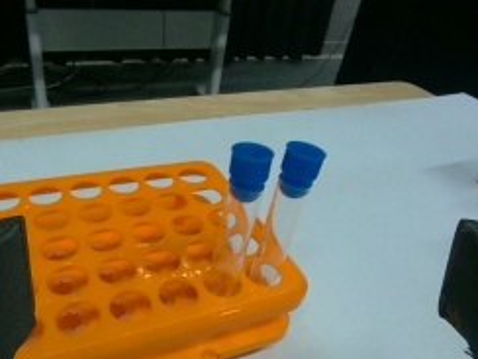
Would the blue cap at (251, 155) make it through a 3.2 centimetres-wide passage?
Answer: yes
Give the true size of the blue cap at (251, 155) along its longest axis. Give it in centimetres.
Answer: 2.2 centimetres
